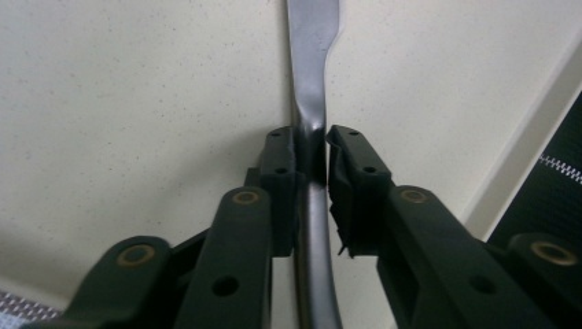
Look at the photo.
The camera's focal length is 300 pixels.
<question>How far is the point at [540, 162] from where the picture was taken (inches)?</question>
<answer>The camera is 6.6 in from the point at [540, 162].</answer>
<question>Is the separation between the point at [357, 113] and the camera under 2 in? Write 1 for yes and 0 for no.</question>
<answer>0</answer>
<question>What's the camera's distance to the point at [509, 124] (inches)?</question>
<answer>About 6.0 in.</answer>
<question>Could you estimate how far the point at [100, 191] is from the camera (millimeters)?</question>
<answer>It's 86 mm away.</answer>
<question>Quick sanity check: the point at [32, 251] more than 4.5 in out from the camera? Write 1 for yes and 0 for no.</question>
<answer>0</answer>
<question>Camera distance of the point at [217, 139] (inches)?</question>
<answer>The depth is 3.8 in.</answer>
